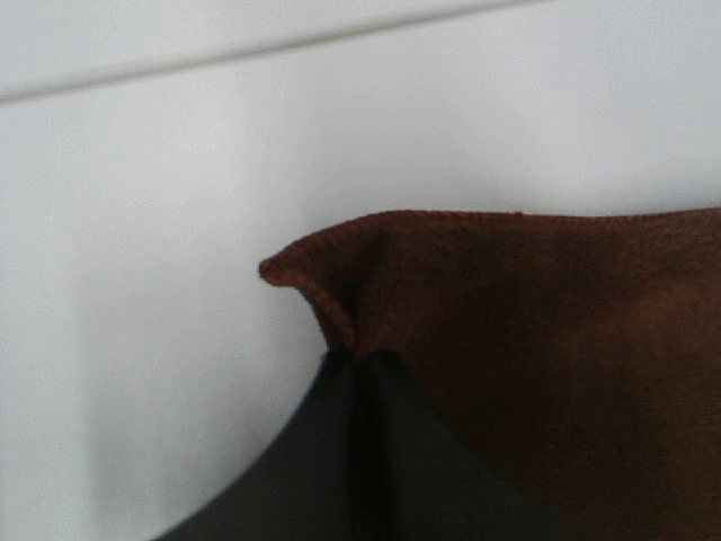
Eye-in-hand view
Is the towel at (530, 339) or the spot at pixel (203, 25) the nearer one?
The towel at (530, 339)
Using depth, how far is the spot at pixel (118, 419) from the towel at (530, 339)?
Approx. 4.5 inches
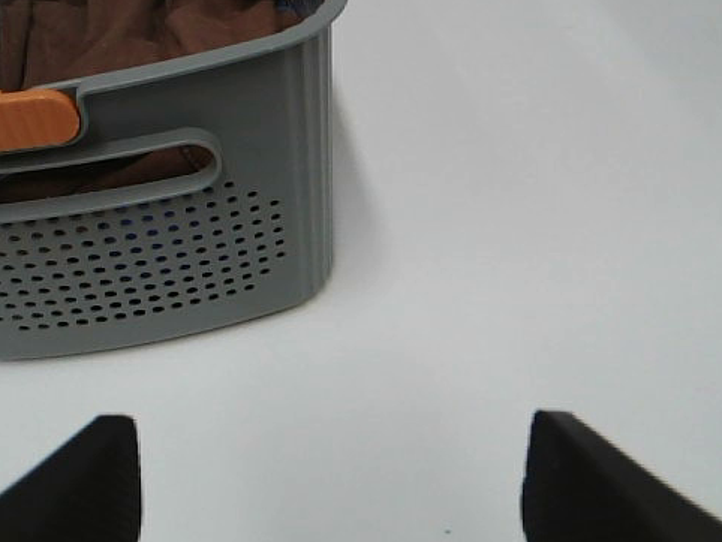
Is the towel at (155, 12) or the grey perforated basket at (155, 259) the nearer one?
The grey perforated basket
Using depth, how far is the towel at (155, 12) from the grey perforated basket at (155, 259)?
Approx. 8.2 inches
